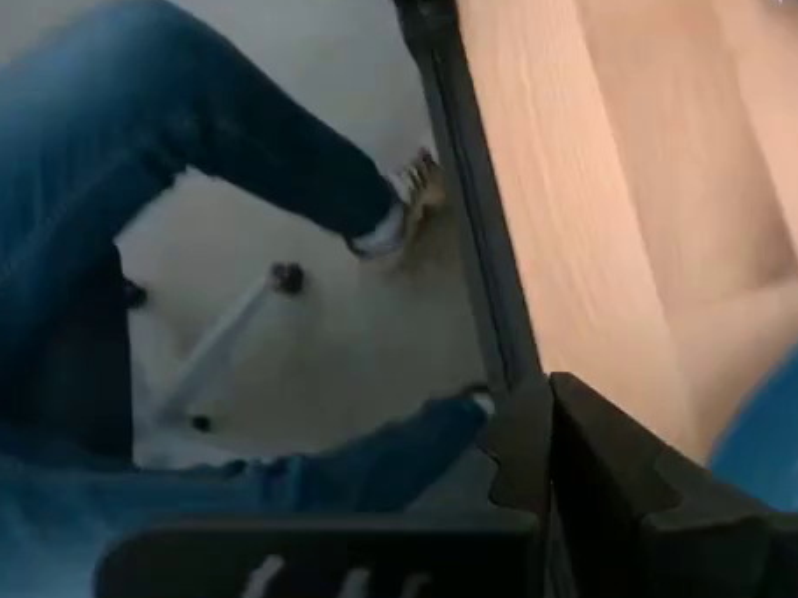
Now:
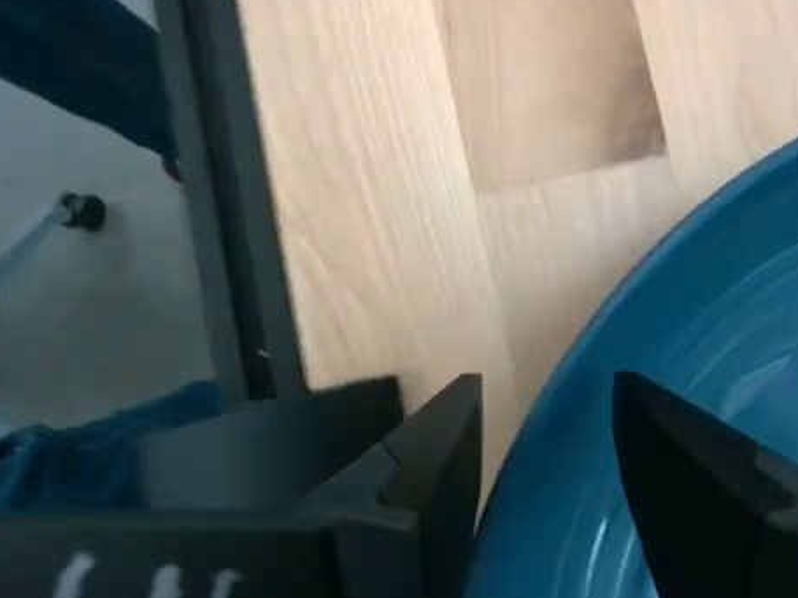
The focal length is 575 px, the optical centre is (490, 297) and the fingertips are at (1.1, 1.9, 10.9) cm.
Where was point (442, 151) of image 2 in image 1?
[641, 290]
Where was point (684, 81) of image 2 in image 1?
out of view
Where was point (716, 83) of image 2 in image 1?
out of view
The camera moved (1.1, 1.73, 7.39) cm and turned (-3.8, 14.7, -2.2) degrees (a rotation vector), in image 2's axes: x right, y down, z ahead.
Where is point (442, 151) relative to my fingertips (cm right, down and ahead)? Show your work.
Same point in image 1: (641, 290)
Lens distortion: small
Corrected for the turn = (641, 290) rotated by (3.8, -14.7, 2.2) degrees = (491, 255)
Disparity in y = 255 - 151 = 104 px
Pixels from centre = 255 - 297 = -42 px
Depth = (focal length * move down - pixels from centre * move ahead) / disparity = (575 * 1.73 - (-42) * 7.39) / 104 = (994.75 - (-310.38)) / 104 = 1305.13 / 104 = 12.5 cm
Right of the camera = (x - centre x) * depth / focal length = (442 - 490) * 12.5 / 575 = -1.0 cm
Down from the camera = (y - centre y) * depth / focal length = (151 - 297) * 12.5 / 575 = -3.2 cm
Offset = (right, down, depth) - fingertips = (-1.0, -3.2, 12.5) - (1.1, 1.9, 10.9) = (-2.1, -5.1, 1.6) cm
Between the fingers? no
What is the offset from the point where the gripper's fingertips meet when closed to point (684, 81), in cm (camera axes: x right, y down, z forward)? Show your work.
Same point in image 1: out of view, so can't triangulate
Depth by eye: about 13.1 cm
Right of the camera = (x - centre x) * depth / focal length = (684 - 490) * 13.1 / 575 = 4.4 cm
Down from the camera = (y - centre y) * depth / focal length = (81 - 297) * 13.1 / 575 = -4.9 cm
Offset = (right, down, depth) - fingertips = (4.4, -4.9, 13.1) - (1.1, 1.9, 10.9) = (3.3, -6.8, 2.2) cm
Between the fingers? no
